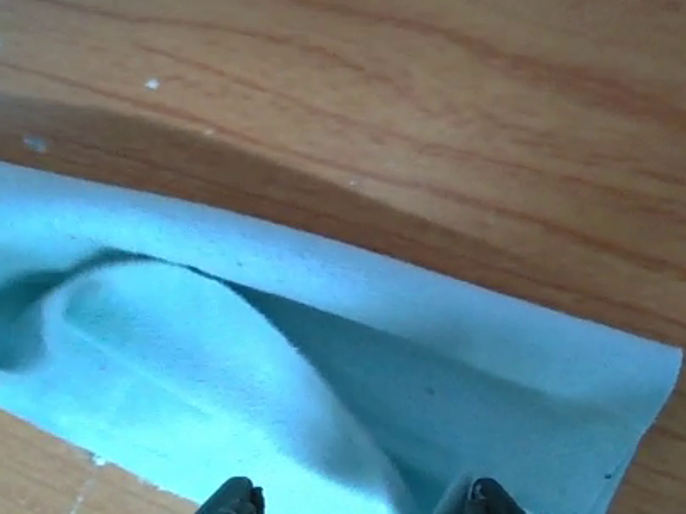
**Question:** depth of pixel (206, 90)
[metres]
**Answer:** Approximately 0.105 metres

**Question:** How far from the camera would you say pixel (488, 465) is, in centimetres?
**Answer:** Approximately 9.9 centimetres

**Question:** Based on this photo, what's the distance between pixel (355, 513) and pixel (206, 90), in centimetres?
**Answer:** Approximately 7.2 centimetres

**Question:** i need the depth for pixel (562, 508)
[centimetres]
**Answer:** Approximately 9.6 centimetres

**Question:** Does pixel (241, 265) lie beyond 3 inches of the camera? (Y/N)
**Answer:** Y

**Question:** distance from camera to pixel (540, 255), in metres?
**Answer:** Approximately 0.090 metres

